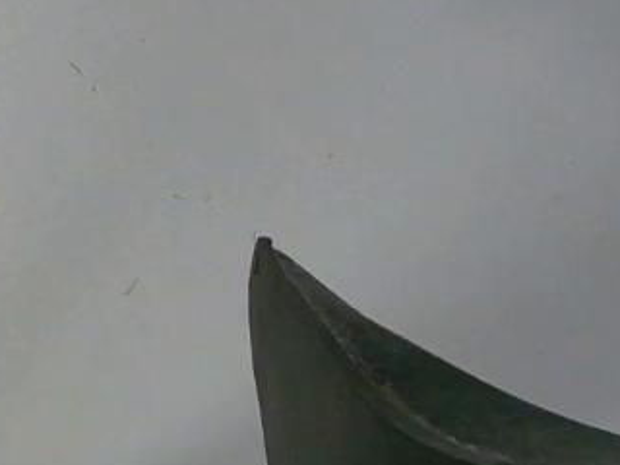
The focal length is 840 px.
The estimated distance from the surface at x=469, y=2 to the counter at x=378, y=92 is 33 millimeters.
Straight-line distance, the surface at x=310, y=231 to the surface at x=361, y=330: 147 millimeters.
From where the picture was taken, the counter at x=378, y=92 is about 241 millimeters away.
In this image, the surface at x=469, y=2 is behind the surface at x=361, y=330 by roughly 126 millimeters.
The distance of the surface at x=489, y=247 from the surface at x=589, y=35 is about 64 millimeters.
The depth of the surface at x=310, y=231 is 254 millimeters.
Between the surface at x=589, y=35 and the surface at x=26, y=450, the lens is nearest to the surface at x=589, y=35.
